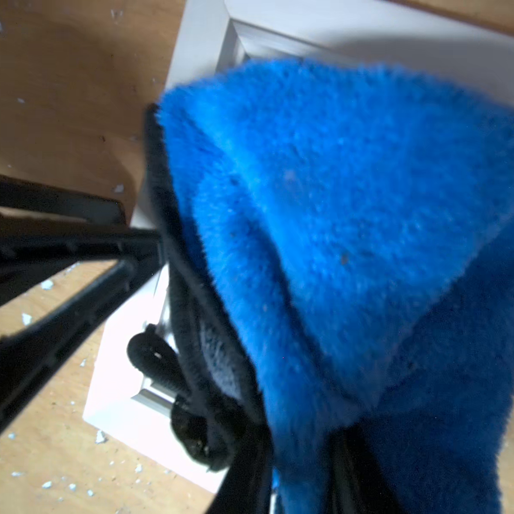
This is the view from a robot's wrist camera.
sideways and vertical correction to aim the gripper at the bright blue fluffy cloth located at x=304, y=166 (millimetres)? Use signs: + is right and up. 4, 73
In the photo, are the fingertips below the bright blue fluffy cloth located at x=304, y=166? yes
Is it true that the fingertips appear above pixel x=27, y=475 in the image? yes
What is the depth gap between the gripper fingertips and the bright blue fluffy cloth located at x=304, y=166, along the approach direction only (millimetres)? 18
